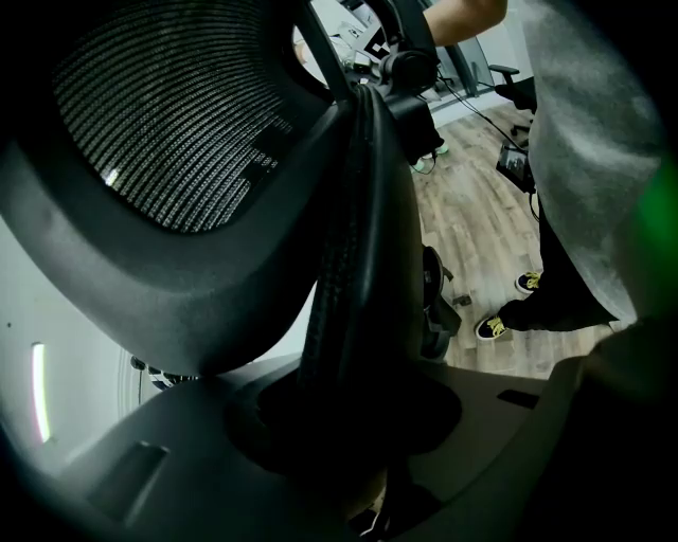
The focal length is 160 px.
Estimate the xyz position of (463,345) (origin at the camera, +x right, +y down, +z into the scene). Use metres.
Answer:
(0.678, 0.400, 0.695)

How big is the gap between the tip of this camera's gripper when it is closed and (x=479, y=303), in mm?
990

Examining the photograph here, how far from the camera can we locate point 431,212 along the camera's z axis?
43.31 inches

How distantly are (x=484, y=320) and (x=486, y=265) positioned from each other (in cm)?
32.5

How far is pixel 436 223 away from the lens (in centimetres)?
104.4

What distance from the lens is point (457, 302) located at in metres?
0.797

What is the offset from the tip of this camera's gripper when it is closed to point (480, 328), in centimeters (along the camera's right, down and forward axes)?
(73.1, 24.2, 53.7)

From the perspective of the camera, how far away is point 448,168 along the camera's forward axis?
1095 millimetres

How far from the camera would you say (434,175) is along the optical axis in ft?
3.860

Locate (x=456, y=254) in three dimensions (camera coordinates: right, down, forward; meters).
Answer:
(0.755, -0.114, 0.893)

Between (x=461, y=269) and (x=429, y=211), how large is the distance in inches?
21.25

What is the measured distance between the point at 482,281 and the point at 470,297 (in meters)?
0.121

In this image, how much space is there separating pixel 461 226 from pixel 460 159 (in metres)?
0.735

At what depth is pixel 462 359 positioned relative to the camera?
670mm

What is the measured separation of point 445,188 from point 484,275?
2.534 ft

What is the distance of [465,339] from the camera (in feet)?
2.297

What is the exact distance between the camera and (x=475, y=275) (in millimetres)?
775

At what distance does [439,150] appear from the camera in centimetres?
118.8

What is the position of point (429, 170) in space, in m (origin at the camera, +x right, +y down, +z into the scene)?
(0.846, -0.946, 1.225)

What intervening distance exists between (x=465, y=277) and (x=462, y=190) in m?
0.708
